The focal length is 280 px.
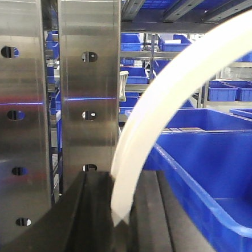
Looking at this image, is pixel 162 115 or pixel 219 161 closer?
pixel 162 115

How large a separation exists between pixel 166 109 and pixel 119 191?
0.098ft

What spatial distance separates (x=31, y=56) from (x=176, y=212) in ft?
0.517

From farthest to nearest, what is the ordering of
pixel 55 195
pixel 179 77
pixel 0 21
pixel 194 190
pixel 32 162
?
1. pixel 194 190
2. pixel 55 195
3. pixel 32 162
4. pixel 0 21
5. pixel 179 77

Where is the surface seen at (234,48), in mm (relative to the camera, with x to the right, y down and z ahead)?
(30, -21, 78)

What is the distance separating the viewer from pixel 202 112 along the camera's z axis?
1.065 m

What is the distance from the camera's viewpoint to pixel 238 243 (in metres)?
0.245

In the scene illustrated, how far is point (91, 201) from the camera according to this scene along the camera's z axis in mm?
92

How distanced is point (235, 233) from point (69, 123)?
0.165m

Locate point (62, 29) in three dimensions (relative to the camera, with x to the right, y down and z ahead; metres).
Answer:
(-0.046, -0.070, 0.198)

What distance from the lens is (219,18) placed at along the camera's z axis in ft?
2.875

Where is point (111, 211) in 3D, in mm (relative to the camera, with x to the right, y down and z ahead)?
(-5, 27, 90)

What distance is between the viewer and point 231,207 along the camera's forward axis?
63.2cm

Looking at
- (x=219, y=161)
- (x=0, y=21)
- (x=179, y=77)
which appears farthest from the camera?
(x=219, y=161)

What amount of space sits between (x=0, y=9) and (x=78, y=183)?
149 millimetres

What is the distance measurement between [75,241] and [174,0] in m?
0.786

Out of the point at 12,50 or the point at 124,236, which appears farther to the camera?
the point at 12,50

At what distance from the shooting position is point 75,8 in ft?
0.642

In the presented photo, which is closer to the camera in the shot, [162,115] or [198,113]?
[162,115]

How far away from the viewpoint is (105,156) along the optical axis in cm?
23.5

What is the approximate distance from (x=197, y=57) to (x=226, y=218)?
8.80 inches

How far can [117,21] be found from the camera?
203 mm

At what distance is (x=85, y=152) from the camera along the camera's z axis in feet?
0.758
